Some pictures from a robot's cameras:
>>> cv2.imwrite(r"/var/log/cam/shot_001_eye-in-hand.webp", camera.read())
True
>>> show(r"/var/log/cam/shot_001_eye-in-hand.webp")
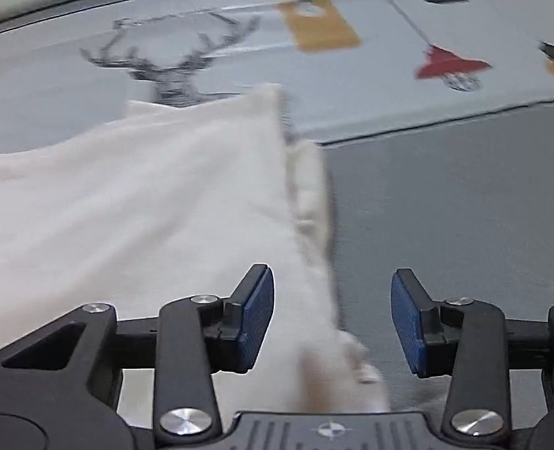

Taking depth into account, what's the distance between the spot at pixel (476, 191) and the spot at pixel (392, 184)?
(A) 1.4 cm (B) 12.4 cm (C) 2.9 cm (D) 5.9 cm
D
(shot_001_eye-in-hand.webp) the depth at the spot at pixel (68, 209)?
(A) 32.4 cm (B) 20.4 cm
A
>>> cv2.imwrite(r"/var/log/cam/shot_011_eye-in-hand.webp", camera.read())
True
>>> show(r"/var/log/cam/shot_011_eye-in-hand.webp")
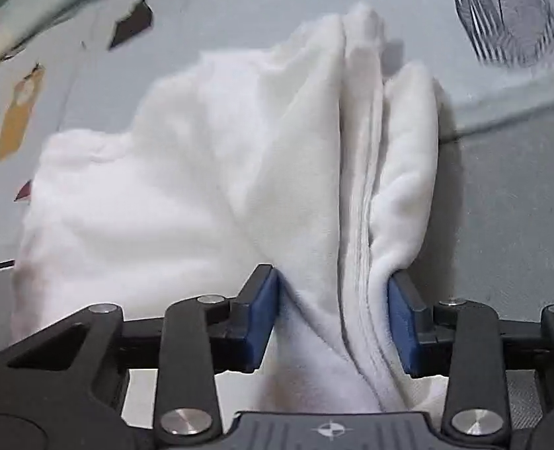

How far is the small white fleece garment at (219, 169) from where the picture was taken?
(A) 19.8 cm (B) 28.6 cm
A
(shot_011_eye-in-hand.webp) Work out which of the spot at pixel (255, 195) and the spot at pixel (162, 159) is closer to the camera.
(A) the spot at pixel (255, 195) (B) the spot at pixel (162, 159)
A
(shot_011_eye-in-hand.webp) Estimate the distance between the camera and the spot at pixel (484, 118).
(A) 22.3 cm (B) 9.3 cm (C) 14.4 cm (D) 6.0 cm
A
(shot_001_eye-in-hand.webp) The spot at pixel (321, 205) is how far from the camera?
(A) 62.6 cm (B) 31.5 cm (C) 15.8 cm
B
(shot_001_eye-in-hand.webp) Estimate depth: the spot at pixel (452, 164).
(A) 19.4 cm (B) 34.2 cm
B
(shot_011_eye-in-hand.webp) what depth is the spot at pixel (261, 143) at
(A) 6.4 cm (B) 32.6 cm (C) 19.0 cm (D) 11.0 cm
C
